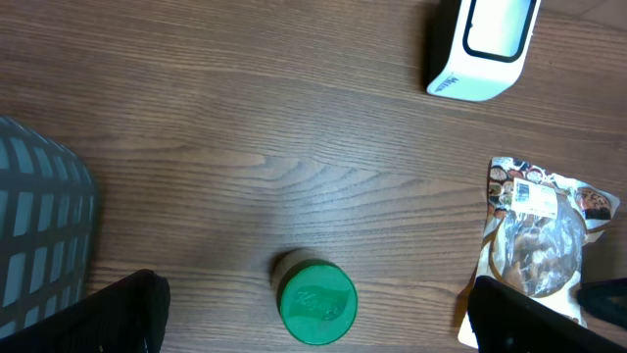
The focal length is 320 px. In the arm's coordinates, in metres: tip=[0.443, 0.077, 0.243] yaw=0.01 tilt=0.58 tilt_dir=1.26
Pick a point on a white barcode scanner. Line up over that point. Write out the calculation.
White barcode scanner: pixel (482, 28)
Going straight down, the gripper lands at: (265, 230)
Gap right in the picture ≈ 0.211 m
Gap up in the picture ≈ 0.210 m
Picture right, in the arm's axes = (cos(yaw), sin(yaw)) = (cos(0.01), sin(0.01)) = (1.000, 0.010)
Picture up, in the arm's axes = (-sin(yaw), cos(yaw)) = (-0.010, 1.000)
Move = gap right × picture right + gap up × picture up = 0.211 × (1.000, 0.010) + 0.210 × (-0.010, 1.000) = (0.209, 0.212) m
Goal = tip + move = (0.443, 0.077) + (0.209, 0.212) = (0.652, 0.289) m
Length of the move = √(0.209² + 0.212²) = 0.298 m
Lined up before moving (within 0.02 m)? 0.298 ≥ 0.02, so no
